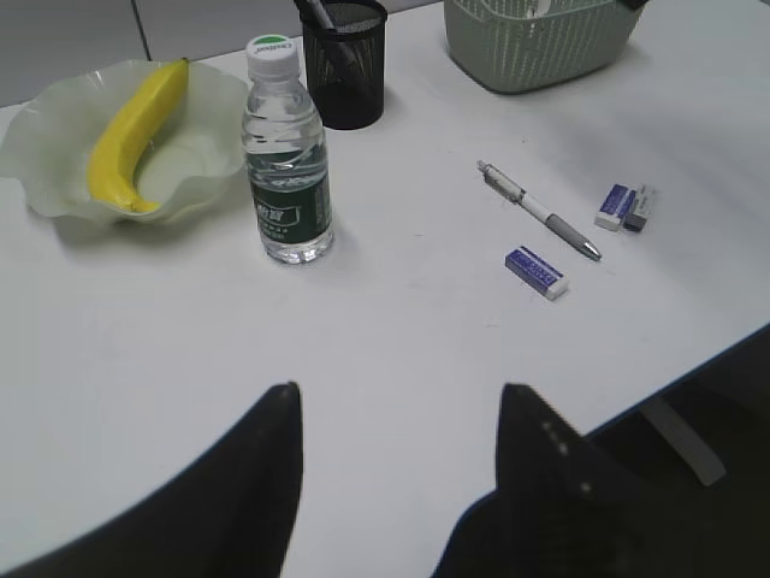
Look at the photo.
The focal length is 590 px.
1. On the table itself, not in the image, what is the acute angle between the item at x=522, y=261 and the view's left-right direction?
52 deg
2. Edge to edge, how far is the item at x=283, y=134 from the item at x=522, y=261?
13.9 centimeters
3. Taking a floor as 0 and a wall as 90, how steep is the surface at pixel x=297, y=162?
79 deg
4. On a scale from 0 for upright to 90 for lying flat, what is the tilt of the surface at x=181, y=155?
86 deg
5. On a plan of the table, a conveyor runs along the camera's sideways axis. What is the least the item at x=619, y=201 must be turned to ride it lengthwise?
57 deg
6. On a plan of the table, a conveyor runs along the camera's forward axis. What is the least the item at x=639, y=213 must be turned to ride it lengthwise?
27 deg
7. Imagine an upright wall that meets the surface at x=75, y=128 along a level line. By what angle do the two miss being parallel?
29 deg
